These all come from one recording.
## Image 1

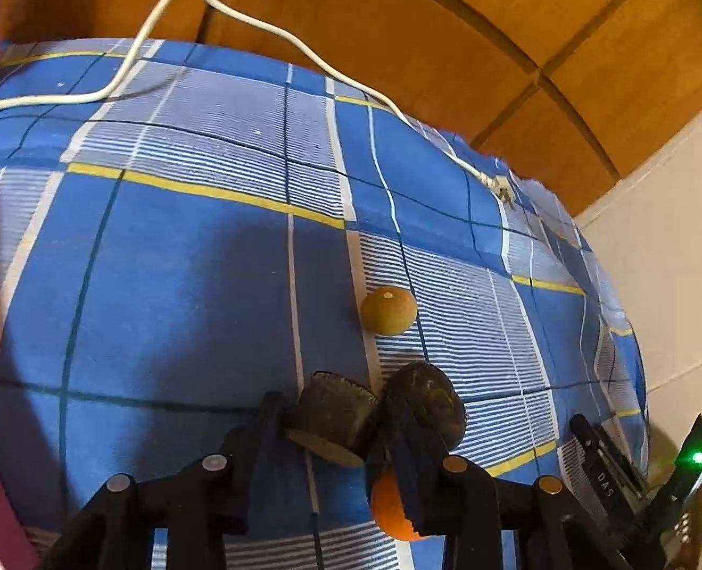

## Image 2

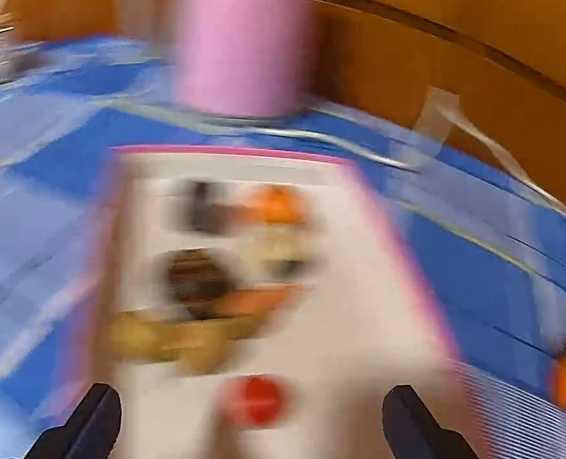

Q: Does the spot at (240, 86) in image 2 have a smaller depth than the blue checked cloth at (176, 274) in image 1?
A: No.
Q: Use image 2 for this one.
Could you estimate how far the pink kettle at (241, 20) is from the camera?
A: 35.2 cm.
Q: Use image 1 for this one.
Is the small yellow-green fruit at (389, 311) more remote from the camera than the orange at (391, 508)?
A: Yes.
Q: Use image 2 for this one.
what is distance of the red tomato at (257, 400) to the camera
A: 16.3 cm.
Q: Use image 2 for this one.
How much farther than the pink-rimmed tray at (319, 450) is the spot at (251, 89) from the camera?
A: 22.9 cm.
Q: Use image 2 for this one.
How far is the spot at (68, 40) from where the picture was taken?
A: 61.8 cm.
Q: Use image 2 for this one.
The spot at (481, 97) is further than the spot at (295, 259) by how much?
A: 25.3 cm.
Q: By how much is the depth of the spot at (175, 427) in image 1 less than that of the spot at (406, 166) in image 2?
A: 34.8 cm.
